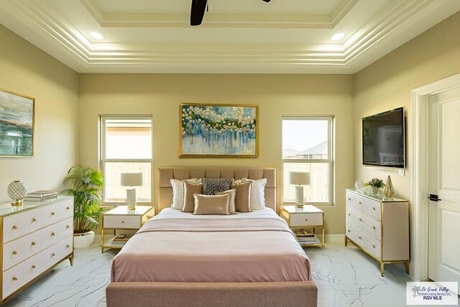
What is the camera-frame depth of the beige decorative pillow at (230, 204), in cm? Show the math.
Edge pixels: (229, 189), (229, 214)
Real size across the line of sight ≈ 34.4 cm
Size in pixels = 214 − 189 = 25 px
Focal length ≈ 250 px
Distance from the camera = focal length × real size ÷ size in pixels = 250 × 34.4 ÷ 25 = 344.0 cm
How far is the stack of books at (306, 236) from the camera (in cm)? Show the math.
Edge pixels: (295, 236), (315, 235)
Real size across the line of sight ≈ 31.1 cm
Size in pixels = √((315 − 295)² + (236 − 235)²) = 20 px
Distance from the camera = focal length × real size ÷ size in pixels = 250 × 31.1 ÷ 20 = 388.8 cm
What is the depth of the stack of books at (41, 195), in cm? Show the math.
Edge pixels: (25, 195), (57, 195)
Real size across the line of sight ≈ 36.5 cm
Size in pixels = 57 − 25 = 32 px
Distance from the camera = focal length × real size ÷ size in pixels = 250 × 36.5 ÷ 32 = 285.2 cm
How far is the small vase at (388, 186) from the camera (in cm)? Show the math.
Edge pixels: (390, 175), (386, 196)
Real size across the line of sight ≈ 27.1 cm
Size in pixels = √((390 − 386)² + (196 − 175)²) = 21 px
Distance from the camera = focal length × real size ÷ size in pixels = 250 × 27.1 ÷ 21 = 322.6 cm
